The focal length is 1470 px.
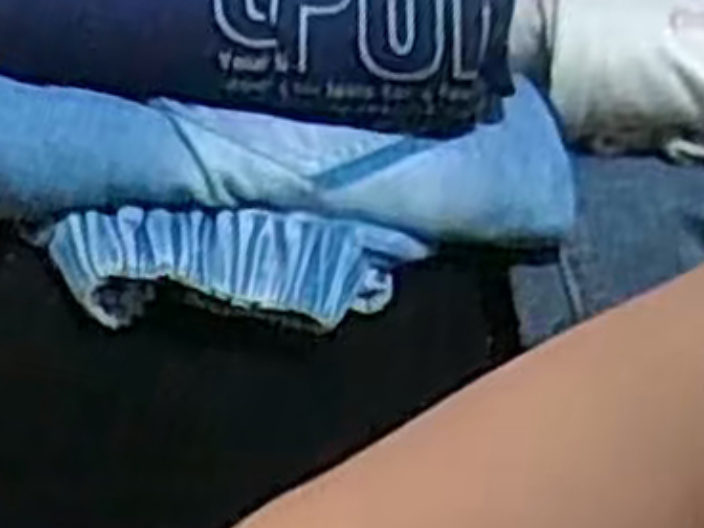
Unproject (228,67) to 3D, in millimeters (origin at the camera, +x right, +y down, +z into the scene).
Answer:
(-54, -85, 634)

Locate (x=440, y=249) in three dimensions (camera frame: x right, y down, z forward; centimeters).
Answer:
(3.9, -0.7, 67.2)

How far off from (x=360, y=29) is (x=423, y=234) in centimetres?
9.7

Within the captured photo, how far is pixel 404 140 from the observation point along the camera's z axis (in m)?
0.658

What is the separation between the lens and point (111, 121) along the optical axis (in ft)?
2.081

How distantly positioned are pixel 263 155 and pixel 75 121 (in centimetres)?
8.3

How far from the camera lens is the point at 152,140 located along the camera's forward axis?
0.631m

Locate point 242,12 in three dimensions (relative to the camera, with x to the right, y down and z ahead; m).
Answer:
(-0.046, -0.107, 0.617)

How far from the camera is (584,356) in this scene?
0.379 metres

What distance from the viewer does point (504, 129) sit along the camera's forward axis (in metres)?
0.670

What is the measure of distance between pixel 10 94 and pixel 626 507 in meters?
0.368

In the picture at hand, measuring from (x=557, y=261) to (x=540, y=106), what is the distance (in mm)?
70

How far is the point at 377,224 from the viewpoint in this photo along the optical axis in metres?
0.654

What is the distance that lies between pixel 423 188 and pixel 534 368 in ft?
0.912

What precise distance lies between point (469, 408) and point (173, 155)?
0.889ft

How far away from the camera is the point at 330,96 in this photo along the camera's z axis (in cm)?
63.4

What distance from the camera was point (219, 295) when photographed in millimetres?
627

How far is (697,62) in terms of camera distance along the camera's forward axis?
2.189 feet
